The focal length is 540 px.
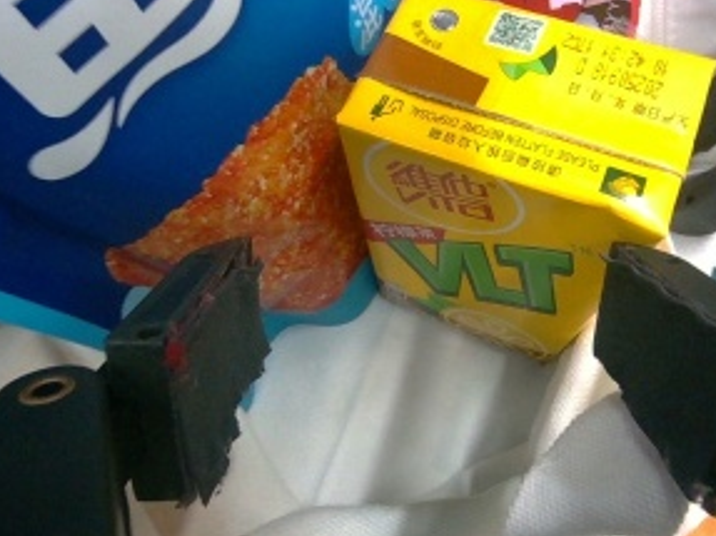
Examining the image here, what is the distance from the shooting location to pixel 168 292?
8.1cm

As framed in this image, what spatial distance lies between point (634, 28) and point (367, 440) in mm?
148

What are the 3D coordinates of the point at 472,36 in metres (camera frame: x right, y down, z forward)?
(0.023, -0.046, 0.105)

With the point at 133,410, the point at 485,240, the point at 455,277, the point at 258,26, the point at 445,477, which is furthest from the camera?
the point at 445,477

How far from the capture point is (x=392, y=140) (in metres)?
0.102

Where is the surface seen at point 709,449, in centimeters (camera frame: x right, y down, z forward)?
(4.6, 2.4, 6.9)

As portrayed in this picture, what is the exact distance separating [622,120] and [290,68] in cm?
6.3

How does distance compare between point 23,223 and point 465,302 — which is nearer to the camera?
point 23,223

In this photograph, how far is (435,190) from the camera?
0.112 metres

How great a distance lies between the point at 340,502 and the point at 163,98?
0.451 feet

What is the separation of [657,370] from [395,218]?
6.8 cm

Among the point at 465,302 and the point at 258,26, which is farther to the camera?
the point at 465,302

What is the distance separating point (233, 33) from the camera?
91mm

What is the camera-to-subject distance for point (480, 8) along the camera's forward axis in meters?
0.106

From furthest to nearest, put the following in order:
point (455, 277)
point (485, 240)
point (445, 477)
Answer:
point (445, 477)
point (455, 277)
point (485, 240)

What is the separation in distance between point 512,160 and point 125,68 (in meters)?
0.065

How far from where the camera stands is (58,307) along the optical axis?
0.320 ft

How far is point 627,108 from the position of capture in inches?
3.77

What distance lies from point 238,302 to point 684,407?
6.8cm

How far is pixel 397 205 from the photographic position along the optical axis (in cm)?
12.4

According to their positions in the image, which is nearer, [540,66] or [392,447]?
[540,66]

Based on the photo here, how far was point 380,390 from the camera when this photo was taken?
0.187 metres

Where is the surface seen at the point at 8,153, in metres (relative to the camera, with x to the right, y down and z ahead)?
(-0.047, -0.016, 0.074)
